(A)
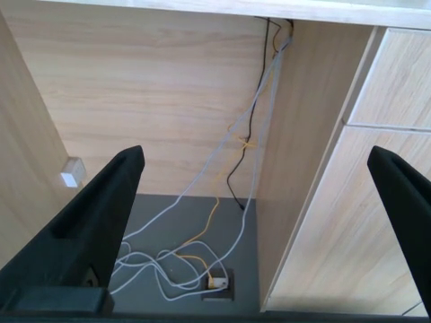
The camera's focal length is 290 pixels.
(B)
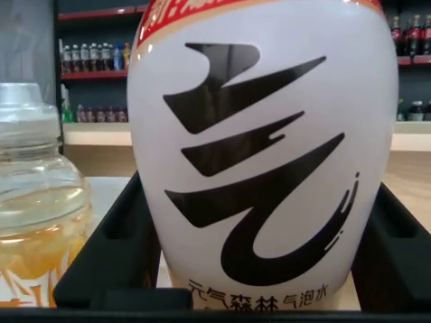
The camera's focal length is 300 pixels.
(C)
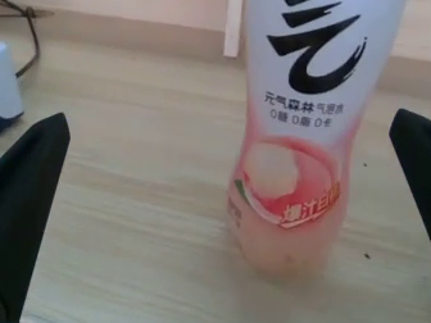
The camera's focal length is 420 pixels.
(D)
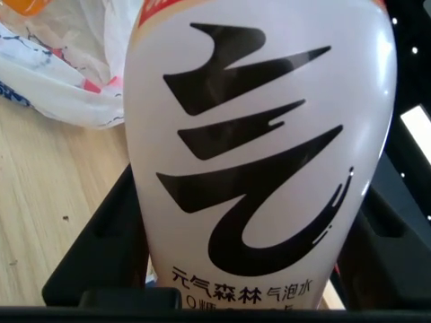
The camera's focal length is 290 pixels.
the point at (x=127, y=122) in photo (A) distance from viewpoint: 1065 mm
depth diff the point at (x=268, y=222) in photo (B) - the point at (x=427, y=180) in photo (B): -336 mm
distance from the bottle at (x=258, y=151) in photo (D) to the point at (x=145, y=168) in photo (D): 28 mm
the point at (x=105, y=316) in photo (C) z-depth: 221 mm
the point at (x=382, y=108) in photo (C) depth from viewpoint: 430 mm
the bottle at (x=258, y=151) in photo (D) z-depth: 62 mm
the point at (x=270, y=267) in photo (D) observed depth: 75 mm
